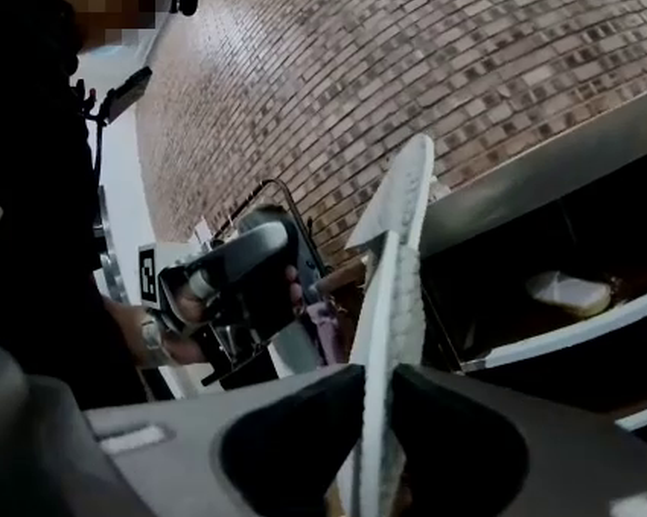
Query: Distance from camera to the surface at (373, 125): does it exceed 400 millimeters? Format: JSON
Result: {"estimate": true}
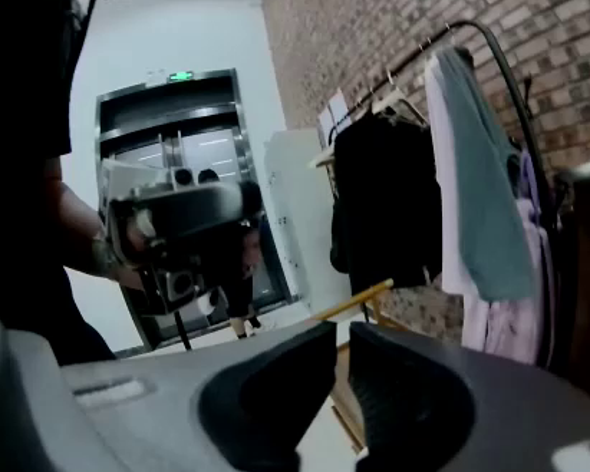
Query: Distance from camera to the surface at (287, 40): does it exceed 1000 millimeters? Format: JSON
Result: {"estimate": true}
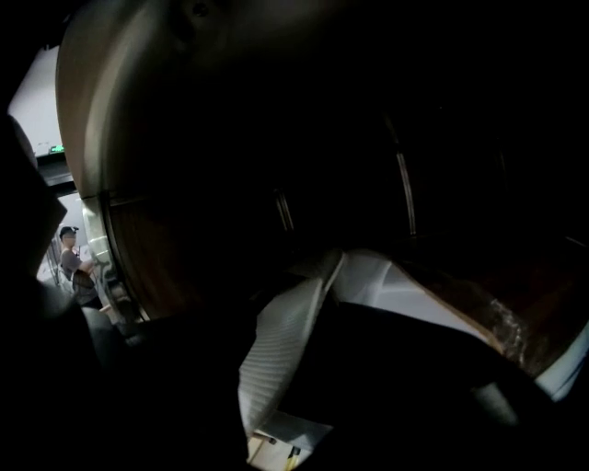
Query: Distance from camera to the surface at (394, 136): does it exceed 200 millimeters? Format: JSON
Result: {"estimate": true}
